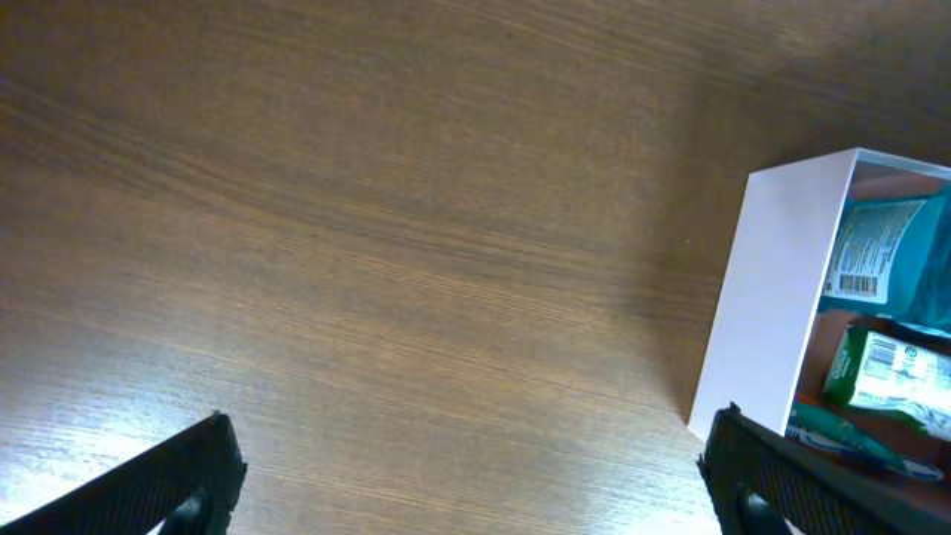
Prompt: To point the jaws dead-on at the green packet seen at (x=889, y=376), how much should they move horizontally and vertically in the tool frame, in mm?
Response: 277mm right, 134mm down.

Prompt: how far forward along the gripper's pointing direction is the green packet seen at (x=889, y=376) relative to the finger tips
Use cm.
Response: Approximately 18.6cm.

